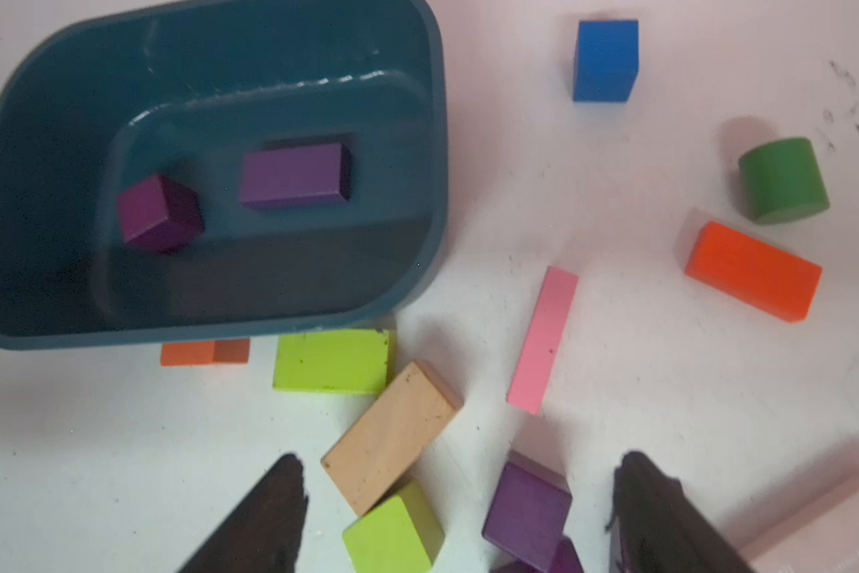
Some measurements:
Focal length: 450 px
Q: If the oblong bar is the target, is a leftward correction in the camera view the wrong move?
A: no
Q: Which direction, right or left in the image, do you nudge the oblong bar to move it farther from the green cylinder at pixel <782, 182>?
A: left
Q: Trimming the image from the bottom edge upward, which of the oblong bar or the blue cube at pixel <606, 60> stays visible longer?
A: the blue cube
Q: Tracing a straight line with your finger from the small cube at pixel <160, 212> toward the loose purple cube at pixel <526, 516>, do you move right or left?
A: right
